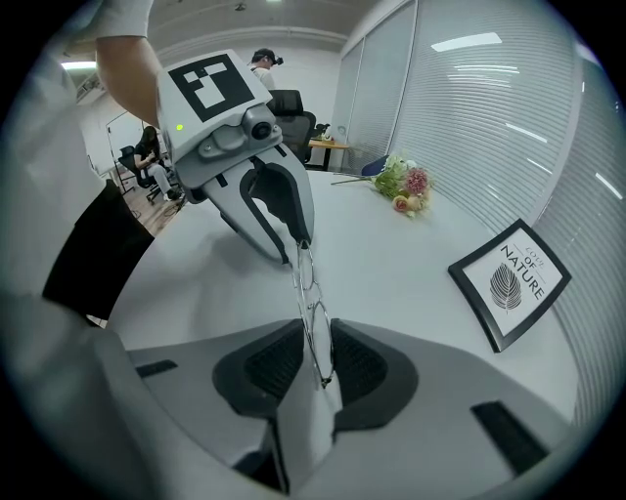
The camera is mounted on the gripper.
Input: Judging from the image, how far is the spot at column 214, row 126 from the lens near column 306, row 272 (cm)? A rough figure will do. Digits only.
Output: 17
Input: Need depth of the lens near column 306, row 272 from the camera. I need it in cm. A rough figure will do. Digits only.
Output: 18
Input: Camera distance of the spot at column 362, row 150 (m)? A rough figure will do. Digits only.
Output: 1.54
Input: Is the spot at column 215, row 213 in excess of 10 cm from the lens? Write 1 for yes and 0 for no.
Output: 1
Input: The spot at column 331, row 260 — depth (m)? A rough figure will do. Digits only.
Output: 0.20
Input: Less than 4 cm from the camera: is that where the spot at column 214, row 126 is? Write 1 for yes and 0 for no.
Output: 0
